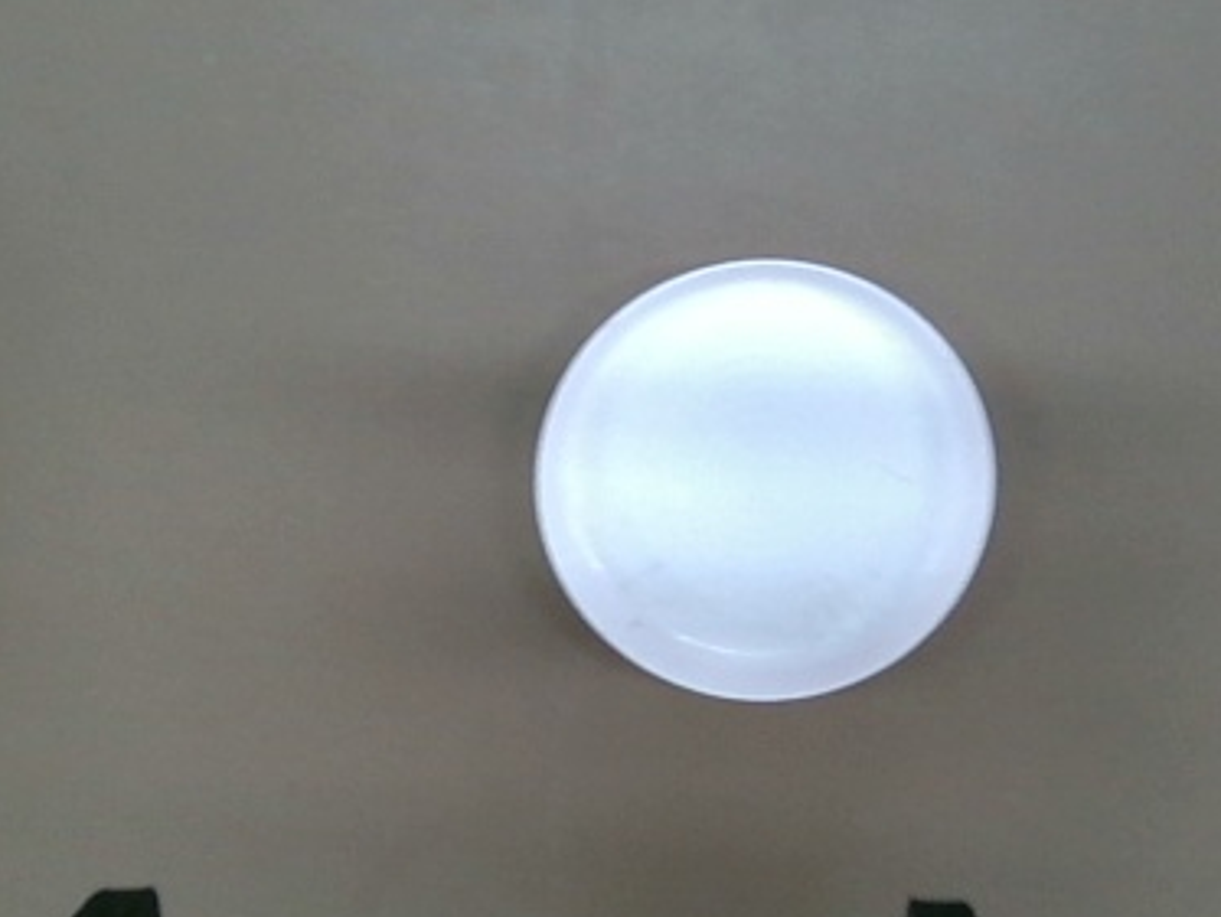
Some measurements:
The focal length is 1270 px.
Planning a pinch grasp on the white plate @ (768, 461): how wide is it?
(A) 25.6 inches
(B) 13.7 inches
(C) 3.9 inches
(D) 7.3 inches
(D) 7.3 inches
